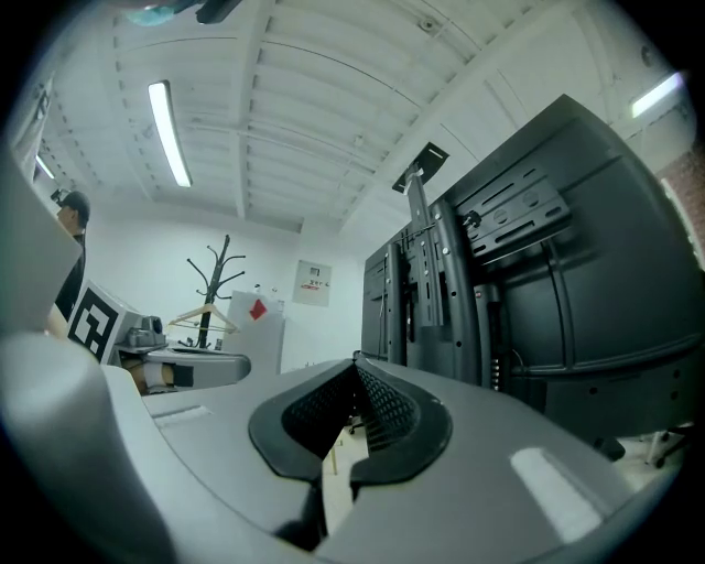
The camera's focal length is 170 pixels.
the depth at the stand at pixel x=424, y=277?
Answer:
~0.4 m
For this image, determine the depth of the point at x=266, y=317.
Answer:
~1.4 m
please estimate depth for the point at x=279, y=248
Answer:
~2.3 m
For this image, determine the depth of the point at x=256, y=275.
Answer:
~2.0 m
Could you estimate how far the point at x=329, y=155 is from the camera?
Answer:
~1.5 m
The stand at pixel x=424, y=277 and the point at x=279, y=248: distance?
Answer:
~2.3 m
